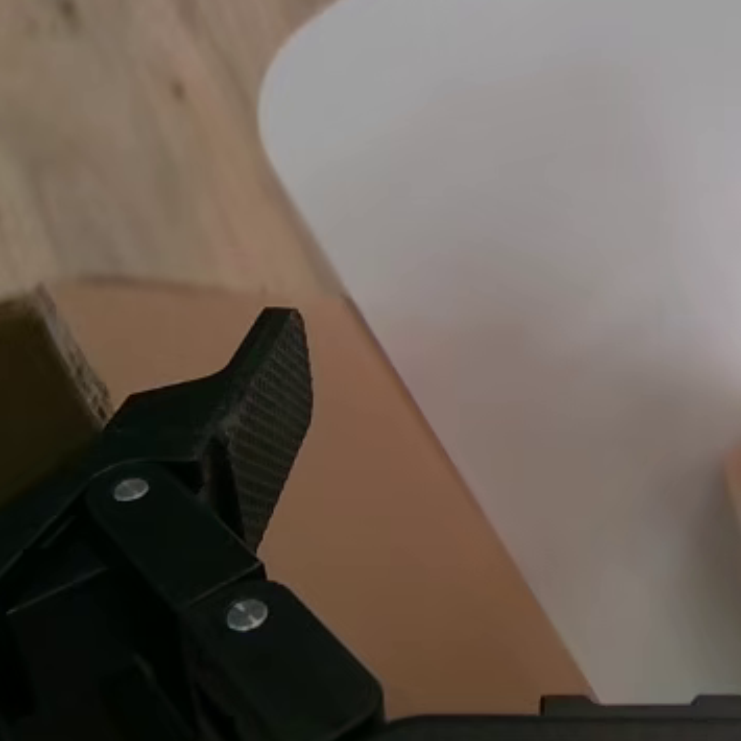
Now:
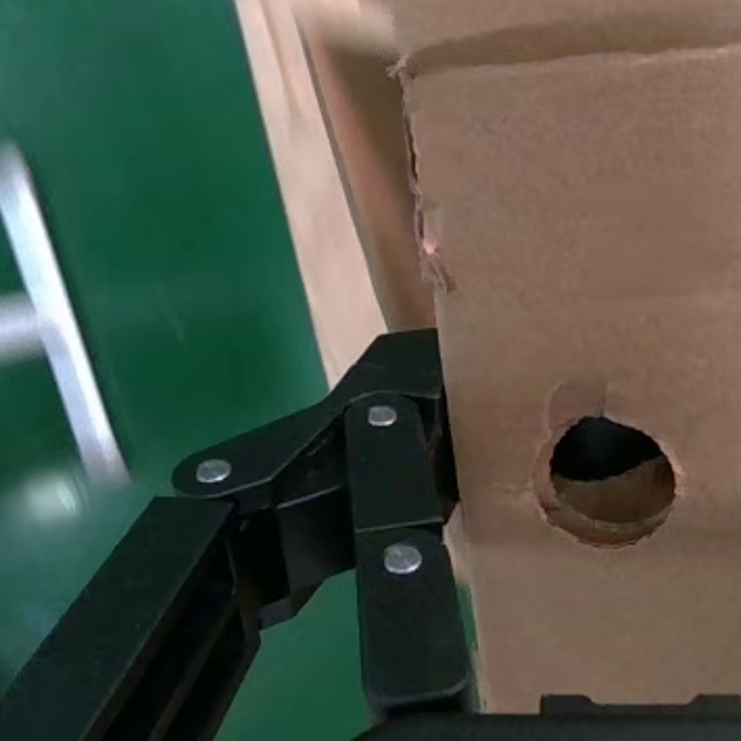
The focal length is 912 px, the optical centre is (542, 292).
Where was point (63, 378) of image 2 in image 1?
out of view
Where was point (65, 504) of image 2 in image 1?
out of view
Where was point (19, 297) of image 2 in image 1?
out of view
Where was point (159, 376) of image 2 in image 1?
out of view
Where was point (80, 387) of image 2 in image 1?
out of view
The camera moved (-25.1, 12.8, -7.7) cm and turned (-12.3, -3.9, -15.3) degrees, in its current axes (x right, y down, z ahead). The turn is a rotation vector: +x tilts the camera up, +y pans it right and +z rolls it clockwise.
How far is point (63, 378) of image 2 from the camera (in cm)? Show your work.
In image 1: out of view, so can't triangulate
Depth by eye: about 136.4 cm
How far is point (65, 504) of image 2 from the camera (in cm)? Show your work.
In image 1: out of view, so can't triangulate
Depth by eye: about 141.7 cm
